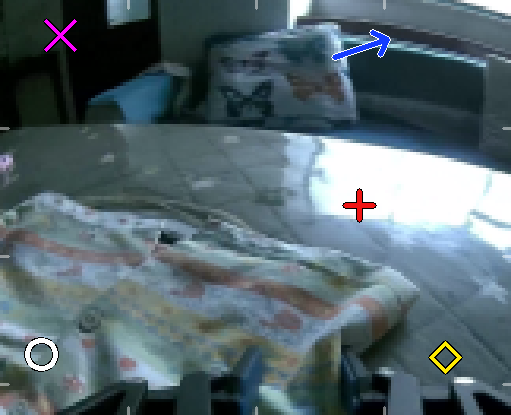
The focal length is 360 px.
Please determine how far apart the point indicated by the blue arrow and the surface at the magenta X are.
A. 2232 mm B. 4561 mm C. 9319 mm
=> A. 2232 mm
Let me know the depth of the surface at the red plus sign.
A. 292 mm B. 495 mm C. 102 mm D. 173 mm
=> A. 292 mm
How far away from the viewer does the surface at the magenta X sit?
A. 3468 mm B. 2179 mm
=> B. 2179 mm
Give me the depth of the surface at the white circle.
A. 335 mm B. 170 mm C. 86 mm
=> B. 170 mm
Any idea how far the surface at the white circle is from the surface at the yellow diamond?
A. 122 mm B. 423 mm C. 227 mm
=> C. 227 mm
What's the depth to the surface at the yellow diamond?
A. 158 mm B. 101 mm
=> A. 158 mm
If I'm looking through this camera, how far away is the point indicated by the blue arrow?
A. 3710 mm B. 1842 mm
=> B. 1842 mm
